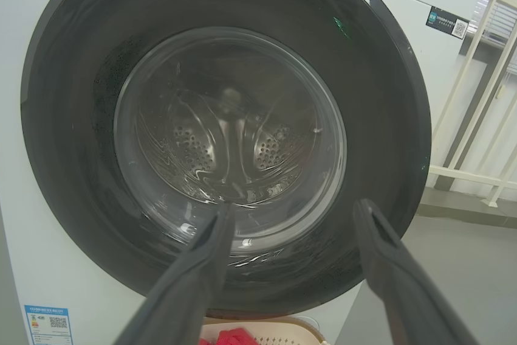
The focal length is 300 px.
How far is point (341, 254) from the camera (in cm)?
43.3
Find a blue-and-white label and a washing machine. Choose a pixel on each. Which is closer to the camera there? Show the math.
Blue-and-white label: pixel (49, 330), depth ~ 48.0 cm
Washing machine: pixel (211, 76), depth ~ 39.7 cm
Depths: 39.7 < 48.0
Answer: washing machine
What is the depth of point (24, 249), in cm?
41.5
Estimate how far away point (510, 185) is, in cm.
168.1
